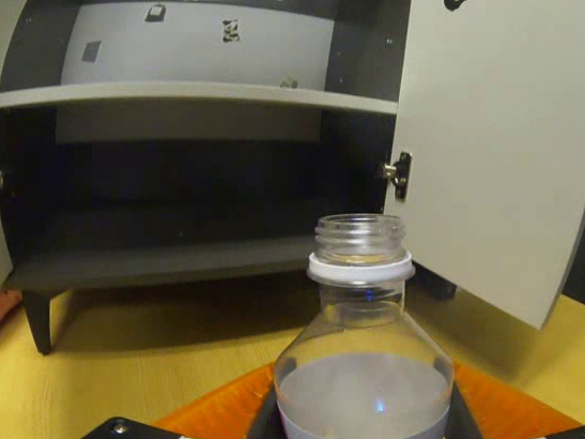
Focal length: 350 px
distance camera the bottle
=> 8.9 cm.
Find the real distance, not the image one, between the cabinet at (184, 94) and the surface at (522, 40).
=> 30.4 cm.
